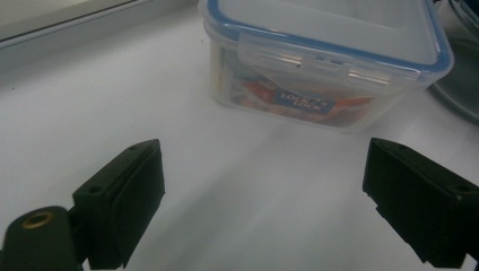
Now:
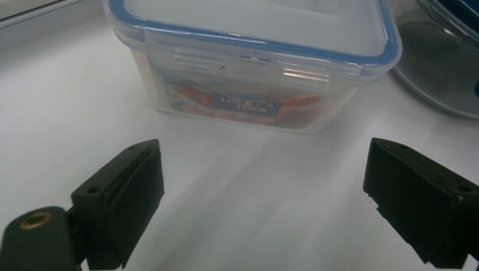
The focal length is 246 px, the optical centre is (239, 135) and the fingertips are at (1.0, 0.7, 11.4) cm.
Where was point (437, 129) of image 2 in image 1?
[469, 138]
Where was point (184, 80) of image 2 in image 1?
[255, 76]
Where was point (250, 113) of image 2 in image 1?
[303, 110]
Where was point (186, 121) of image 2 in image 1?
[242, 114]
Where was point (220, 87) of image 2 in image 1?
[286, 84]
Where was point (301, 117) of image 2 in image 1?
[348, 117]
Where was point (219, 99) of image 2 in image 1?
[280, 96]
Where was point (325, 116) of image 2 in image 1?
[369, 118]
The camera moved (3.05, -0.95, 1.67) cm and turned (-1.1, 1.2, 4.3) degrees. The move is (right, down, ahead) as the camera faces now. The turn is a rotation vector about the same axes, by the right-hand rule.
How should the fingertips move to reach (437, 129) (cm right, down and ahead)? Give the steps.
In image 1: (469, 138)
Lens distortion: small
With the camera's turn undone = (469, 138) rotated by (1.1, -1.2, -4.3) degrees = (459, 117)
Shift in x = 459 - 437 = 22 px
Pixels from centre = 459 - 239 = 220 px
Depth = (focal length × move right - pixels from centre × move ahead) / shift = (246 × 3.05 - 220 × 1.67) / 22 = (750.3 - 367.4) / 22 = 382.9 / 22 = 17.4 cm
Right of the camera ≈ 14.2 cm
Down from the camera ≈ -0.5 cm
From the fingertips = (right, down, depth) - fingertips = (14.2, -0.5, 17.4) - (1.0, 0.7, 11.4) = (13.2, -1.2, 6.0) cm
Between the fingers? no
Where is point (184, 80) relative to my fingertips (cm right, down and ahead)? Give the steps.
In image 1: (255, 76)
Lens distortion: small
With the camera's turn undone = (255, 76) rotated by (1.1, -1.2, -4.3) degrees = (245, 70)
Shift in x = 245 - 184 = 61 px
Pixels from centre = 245 - 239 = 6 px
Depth = (focal length × move right - pixels from centre × move ahead) / shift = (246 × 3.05 - 6 × 1.67) / 61 = (750.3 - 10.02) / 61 = 740.28 / 61 = 12.1 cm
Right of the camera = (x - centre x) × depth / focal length = (184 - 239) × 12.1 / 246 = -2.7 cm
Down from the camera = (y - centre y) × depth / focal length = (80 - 135) × 12.1 / 246 = -2.7 cm
From the fingertips = (right, down, depth) - fingertips = (-2.7, -2.7, 12.1) - (1.0, 0.7, 11.4) = (-3.7, -3.4, 0.7) cm
Between the fingers? no
